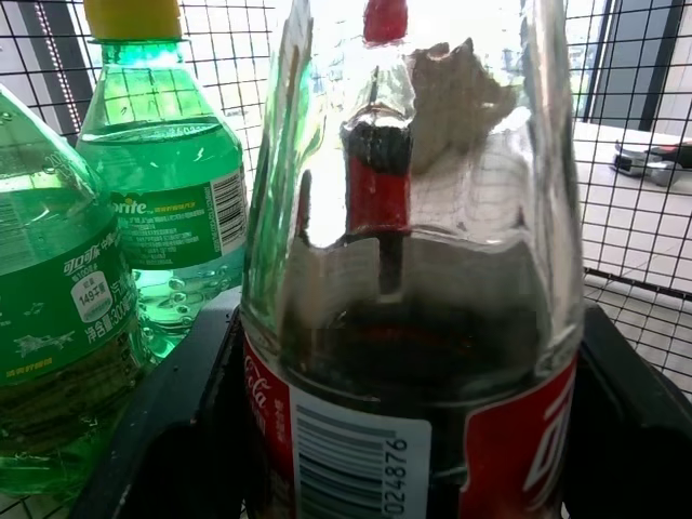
The spot at pixel (613, 347) to the spot at pixel (186, 284), how far (inches)? Round it. Tell me briefly. About 5 inches apart.
In the actual world, the spot at pixel (16, 367) is how far from the spot at pixel (165, 91) (inches)? Round it. Tell me briefly. Roughly 4 inches.
Tell which is farther away: the spot at pixel (165, 91) or the spot at pixel (45, 401). Answer in a sentence. The farther one is the spot at pixel (165, 91).
what depth is the spot at pixel (119, 300) at
I need it in inches. Round it. Answer in a sentence. I'd estimate 5 inches.
From the spot at pixel (156, 165), how far is the spot at pixel (119, 300) (inches)? Round it. Tell me briefly. 2 inches or so.
Distance of the spot at pixel (613, 347) from the lens (inches)? Round it. Tell me briefly. Maybe 3 inches.
If I'm looking through this camera, how far away is the spot at pixel (186, 284) (inches)? Round it. Tell me briefly. Somewhere near 6 inches.
Check whether the spot at pixel (16, 367) lies at a greater depth than the spot at pixel (156, 165). Write 1 for yes and 0 for no. 0
